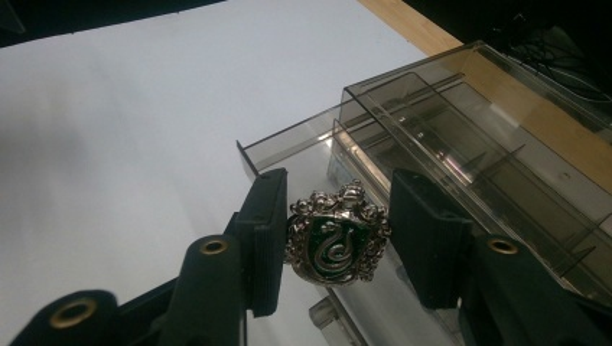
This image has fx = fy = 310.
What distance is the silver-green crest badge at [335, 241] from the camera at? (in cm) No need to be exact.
9 cm
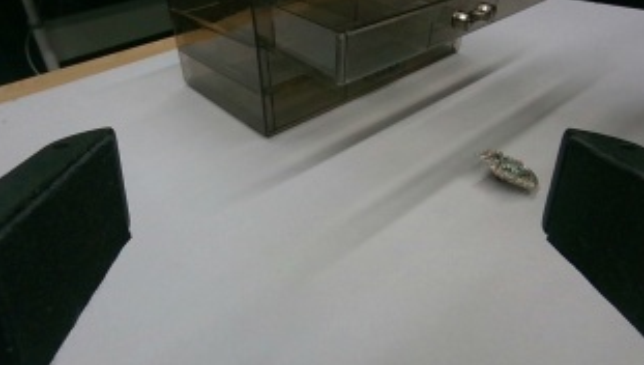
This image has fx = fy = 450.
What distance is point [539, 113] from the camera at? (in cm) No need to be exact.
35 cm
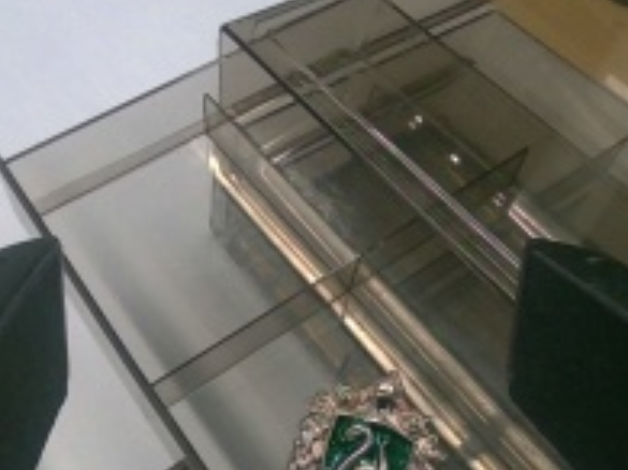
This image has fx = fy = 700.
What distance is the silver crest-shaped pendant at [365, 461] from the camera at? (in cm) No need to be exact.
16 cm
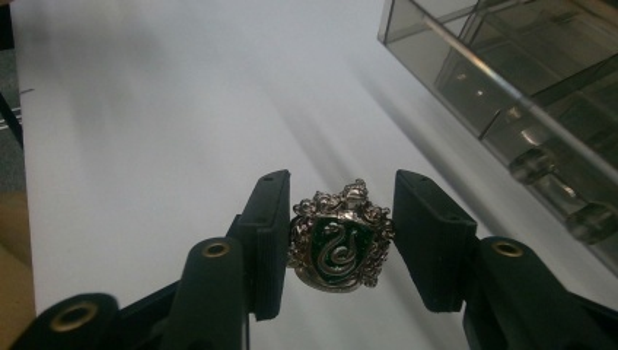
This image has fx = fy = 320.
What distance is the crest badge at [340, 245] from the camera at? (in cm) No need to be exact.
8 cm
